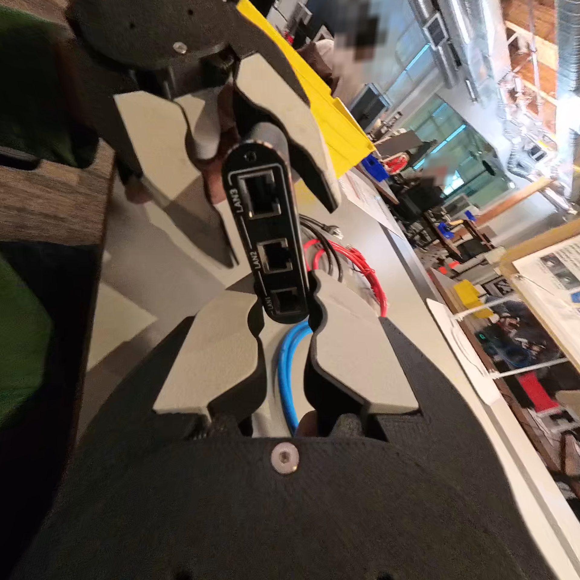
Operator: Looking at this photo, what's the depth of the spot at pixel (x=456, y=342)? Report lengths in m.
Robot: Roughly 0.521 metres.
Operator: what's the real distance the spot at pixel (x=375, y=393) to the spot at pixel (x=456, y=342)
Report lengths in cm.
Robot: Roughly 57.1 centimetres.
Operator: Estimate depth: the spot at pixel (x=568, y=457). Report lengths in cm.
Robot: Roughly 130.4 centimetres.
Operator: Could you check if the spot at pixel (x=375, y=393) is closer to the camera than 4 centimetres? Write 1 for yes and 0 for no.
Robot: 0
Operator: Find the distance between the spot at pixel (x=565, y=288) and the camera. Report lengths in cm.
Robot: Roughly 48.1 centimetres.
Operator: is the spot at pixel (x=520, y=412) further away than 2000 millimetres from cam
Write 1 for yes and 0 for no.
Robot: 0
